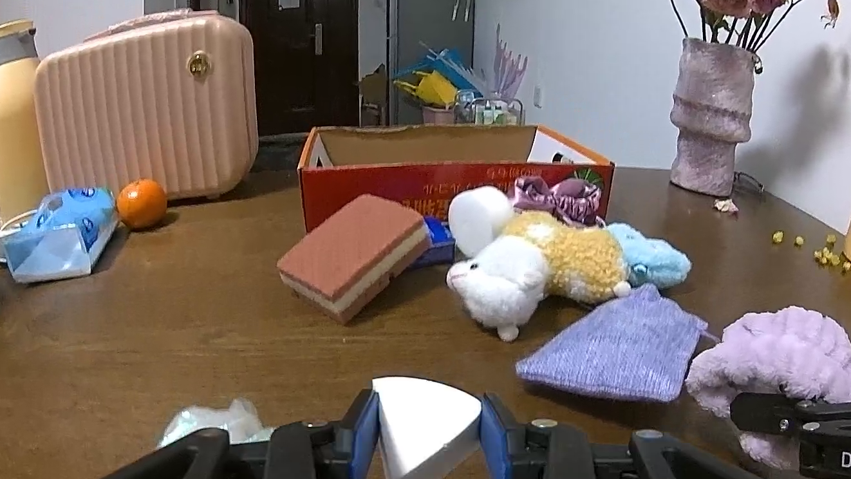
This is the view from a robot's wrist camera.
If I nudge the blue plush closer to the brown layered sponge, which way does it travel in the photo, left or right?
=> left
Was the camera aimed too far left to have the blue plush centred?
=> yes
